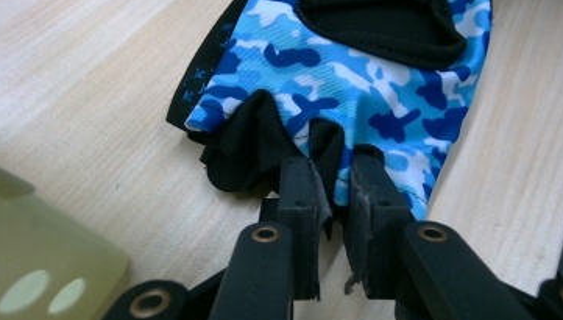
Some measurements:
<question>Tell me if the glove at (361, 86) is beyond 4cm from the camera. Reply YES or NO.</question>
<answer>YES.</answer>
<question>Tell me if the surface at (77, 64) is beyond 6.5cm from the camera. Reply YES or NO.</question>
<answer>YES.</answer>
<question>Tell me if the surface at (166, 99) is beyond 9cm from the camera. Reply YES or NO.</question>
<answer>YES.</answer>
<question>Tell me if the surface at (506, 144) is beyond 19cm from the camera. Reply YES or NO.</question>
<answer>NO.</answer>
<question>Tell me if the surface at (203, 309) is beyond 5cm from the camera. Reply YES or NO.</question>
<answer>YES.</answer>
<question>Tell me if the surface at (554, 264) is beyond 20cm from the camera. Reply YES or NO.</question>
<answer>NO.</answer>
